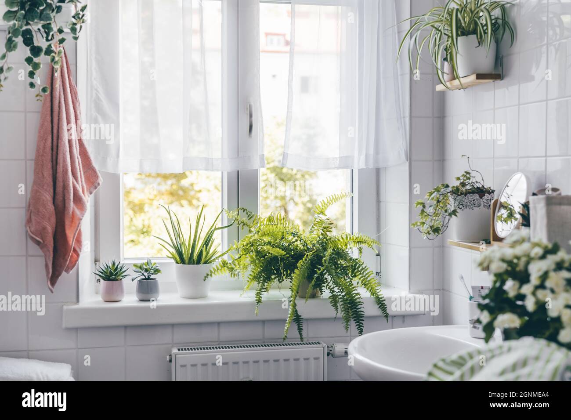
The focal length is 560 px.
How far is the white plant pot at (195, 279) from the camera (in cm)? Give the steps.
Edge pixels: (175, 281), (210, 281)
Real size ≈ 12.3 cm
Apparent size = 210 − 175 = 35 px
Distance from the camera = focal length × real size / apparent size = 560 × 12.3 / 35 = 196.8 cm
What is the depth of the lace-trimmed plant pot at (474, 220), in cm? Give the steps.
Edge pixels: (471, 194), (471, 242)
Real size ≈ 15.8 cm
Apparent size = 242 − 194 = 48 px
Distance from the camera = focal length × real size / apparent size = 560 × 15.8 / 48 = 184.3 cm
